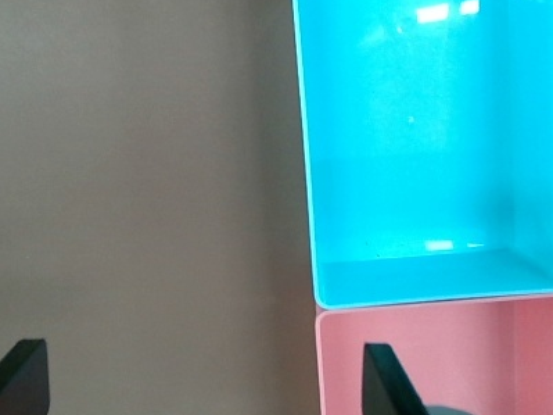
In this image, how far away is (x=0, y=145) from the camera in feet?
1.862

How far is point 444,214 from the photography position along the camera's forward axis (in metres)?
0.600

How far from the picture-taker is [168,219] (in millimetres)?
591

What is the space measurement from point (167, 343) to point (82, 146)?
0.242 meters

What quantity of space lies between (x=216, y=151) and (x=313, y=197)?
11.7 cm

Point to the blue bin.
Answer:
(431, 117)

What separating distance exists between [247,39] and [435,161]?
0.792ft

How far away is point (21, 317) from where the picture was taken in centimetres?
61.0

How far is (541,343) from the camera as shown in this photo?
57.8 centimetres

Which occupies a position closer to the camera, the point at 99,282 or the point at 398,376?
the point at 398,376

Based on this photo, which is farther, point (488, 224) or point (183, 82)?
point (488, 224)

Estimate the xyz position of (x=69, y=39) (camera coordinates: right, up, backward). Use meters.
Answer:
(-0.220, 0.178, -0.546)

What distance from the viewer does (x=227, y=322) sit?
618 mm

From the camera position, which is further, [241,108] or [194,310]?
[194,310]

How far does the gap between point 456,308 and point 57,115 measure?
48.9 cm

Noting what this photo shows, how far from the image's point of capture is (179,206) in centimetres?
58.8

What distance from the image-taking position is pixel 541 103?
524 mm

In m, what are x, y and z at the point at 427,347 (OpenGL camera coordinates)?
(0.169, -0.156, -0.628)
